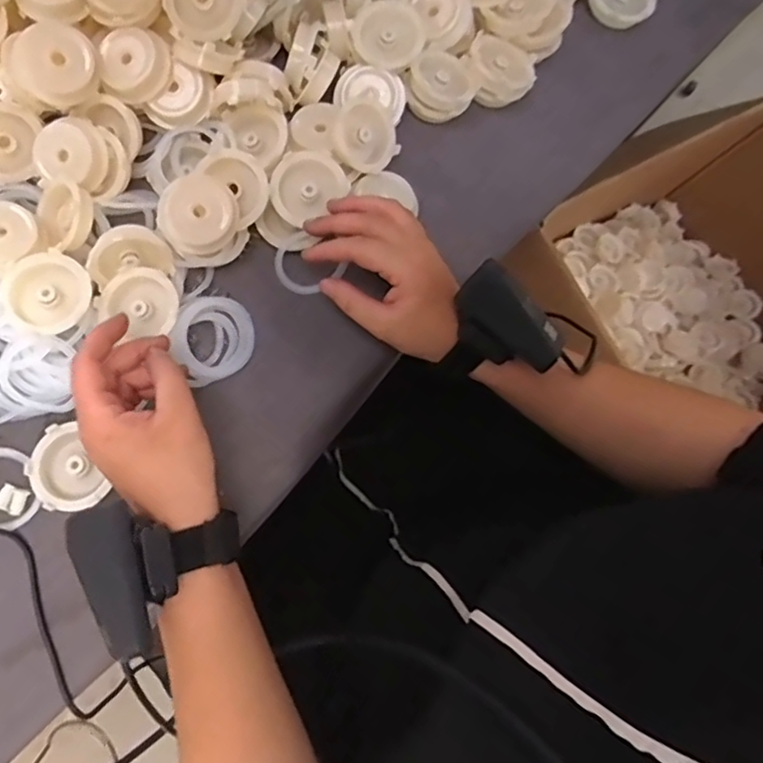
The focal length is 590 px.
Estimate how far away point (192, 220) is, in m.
0.394
